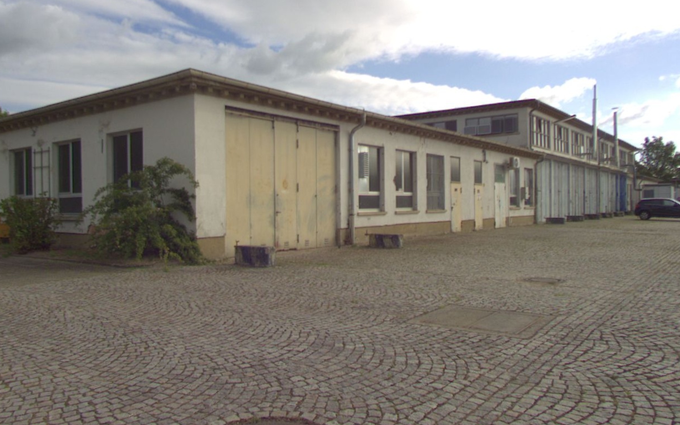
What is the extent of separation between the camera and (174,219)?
12952 mm

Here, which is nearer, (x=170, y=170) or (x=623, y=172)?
(x=170, y=170)

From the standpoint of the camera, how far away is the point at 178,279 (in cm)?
1021

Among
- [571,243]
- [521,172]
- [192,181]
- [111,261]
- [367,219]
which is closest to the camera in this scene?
[192,181]

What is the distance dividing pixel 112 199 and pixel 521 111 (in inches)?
1107

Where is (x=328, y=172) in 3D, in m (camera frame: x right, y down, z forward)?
(-0.39, -1.18, 17.01)

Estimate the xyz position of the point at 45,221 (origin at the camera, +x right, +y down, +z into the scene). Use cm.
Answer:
(-804, 24, 1460)

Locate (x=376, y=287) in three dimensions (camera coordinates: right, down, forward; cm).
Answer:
(59, 121, 924)

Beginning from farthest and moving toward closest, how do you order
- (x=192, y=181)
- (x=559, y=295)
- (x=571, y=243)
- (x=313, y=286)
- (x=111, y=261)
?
(x=571, y=243)
(x=111, y=261)
(x=192, y=181)
(x=313, y=286)
(x=559, y=295)

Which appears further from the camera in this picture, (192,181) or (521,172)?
(521,172)

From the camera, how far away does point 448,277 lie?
35.8 feet

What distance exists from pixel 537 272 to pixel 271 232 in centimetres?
674

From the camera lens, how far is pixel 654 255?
1581cm

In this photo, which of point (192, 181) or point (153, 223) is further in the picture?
point (153, 223)

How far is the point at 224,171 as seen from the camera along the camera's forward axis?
13257 mm

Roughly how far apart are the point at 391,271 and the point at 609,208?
49.7 m

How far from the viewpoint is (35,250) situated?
14.5m

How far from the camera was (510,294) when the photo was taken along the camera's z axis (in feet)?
28.3

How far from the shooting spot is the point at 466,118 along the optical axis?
36.3 metres

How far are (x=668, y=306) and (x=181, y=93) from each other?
10.1m

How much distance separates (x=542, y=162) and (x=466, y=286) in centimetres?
2644

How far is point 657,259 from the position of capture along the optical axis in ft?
48.8

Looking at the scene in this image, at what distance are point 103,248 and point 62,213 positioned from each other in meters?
5.57
